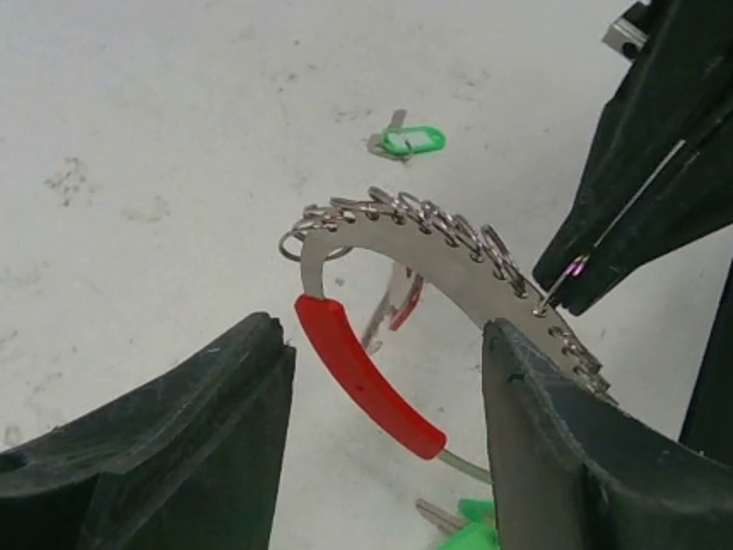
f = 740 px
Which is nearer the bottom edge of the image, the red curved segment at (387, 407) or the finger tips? The red curved segment at (387, 407) is nearer the bottom of the image than the finger tips.
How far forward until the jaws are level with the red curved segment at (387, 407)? Around 4 centimeters to go.
